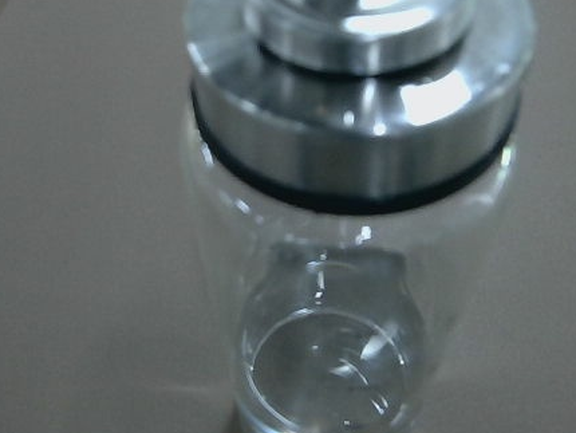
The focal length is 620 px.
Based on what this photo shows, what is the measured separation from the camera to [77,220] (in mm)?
267

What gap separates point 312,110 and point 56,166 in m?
0.23

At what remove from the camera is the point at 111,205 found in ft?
0.89

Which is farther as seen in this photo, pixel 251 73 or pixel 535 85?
pixel 535 85

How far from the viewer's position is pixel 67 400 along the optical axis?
22.4 centimetres

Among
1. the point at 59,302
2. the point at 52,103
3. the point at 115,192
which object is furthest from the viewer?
the point at 52,103

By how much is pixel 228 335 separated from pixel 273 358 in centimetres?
9.6

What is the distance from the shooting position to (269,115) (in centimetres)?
8.0

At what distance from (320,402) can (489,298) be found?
4.70 inches

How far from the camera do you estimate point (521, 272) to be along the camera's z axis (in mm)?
251

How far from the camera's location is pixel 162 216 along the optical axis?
10.55 inches

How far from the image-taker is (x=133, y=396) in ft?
0.73

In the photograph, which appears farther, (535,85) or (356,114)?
(535,85)

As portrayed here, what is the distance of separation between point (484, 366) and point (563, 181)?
9.9 centimetres

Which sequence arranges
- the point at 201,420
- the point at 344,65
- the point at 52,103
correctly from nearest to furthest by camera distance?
the point at 344,65
the point at 201,420
the point at 52,103

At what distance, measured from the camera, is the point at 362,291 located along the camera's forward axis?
13.5cm

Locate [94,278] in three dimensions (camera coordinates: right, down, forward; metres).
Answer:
(-0.078, 0.025, 0.251)

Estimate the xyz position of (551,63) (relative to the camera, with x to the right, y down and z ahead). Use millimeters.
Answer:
(138, -80, 321)

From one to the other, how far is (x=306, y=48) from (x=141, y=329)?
18.2cm

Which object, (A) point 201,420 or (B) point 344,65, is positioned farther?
(A) point 201,420

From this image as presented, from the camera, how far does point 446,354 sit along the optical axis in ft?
0.76

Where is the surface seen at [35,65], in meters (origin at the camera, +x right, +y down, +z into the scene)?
(-0.134, -0.080, 0.324)
